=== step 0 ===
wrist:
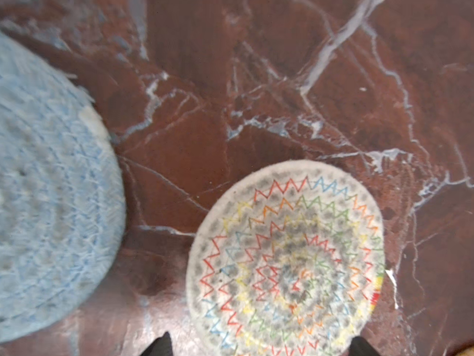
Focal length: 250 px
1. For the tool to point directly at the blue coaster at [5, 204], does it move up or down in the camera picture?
Up.
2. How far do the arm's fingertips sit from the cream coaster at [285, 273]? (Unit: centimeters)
Approx. 3.7 centimeters.
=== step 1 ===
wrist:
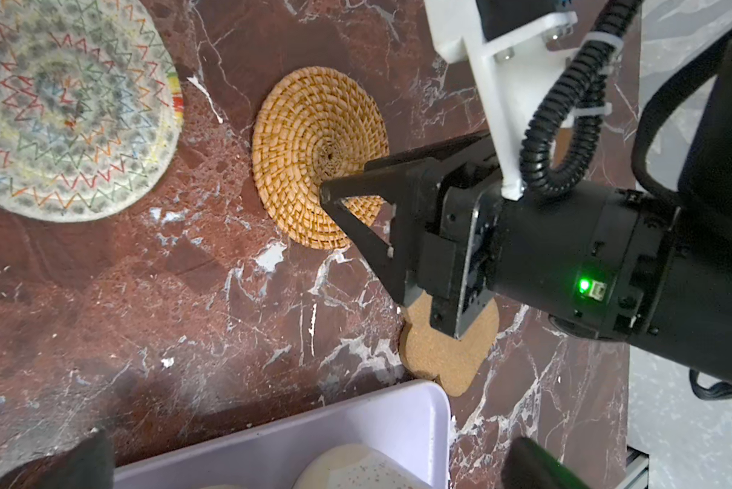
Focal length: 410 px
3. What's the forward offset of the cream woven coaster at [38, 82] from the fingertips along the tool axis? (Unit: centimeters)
Approx. 12.0 centimeters.
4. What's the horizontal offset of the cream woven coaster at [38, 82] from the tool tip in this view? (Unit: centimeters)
Left: 11.1 centimeters.
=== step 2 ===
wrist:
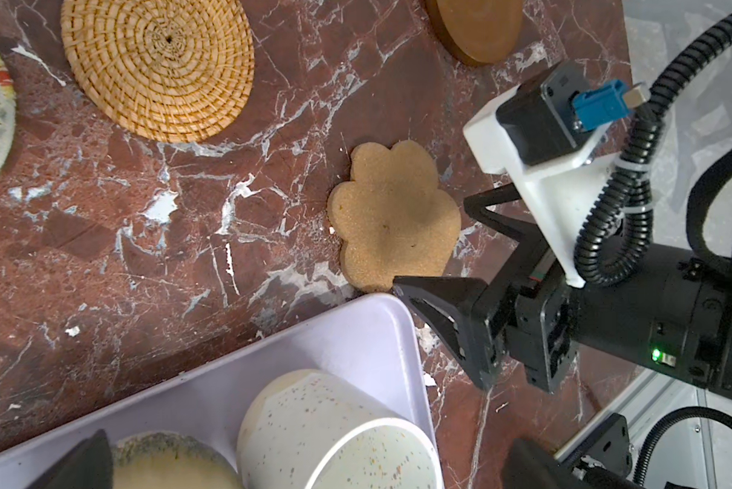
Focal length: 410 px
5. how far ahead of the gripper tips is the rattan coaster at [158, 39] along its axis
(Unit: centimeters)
Approx. 19.5 centimeters.
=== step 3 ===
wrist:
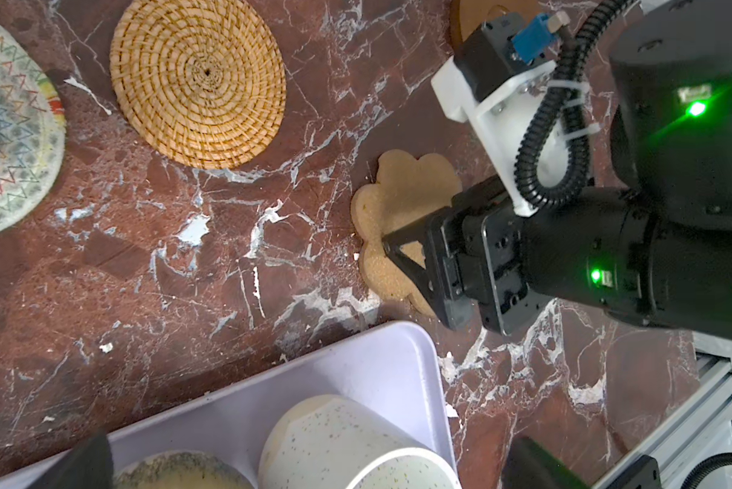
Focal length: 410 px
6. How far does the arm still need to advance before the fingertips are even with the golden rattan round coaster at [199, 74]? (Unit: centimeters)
Approx. 20.2 centimeters.
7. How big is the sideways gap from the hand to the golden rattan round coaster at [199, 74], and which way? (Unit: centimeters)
Left: 6.3 centimeters.
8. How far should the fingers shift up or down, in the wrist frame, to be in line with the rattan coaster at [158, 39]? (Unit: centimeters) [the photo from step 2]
Up: 7.3 centimeters.
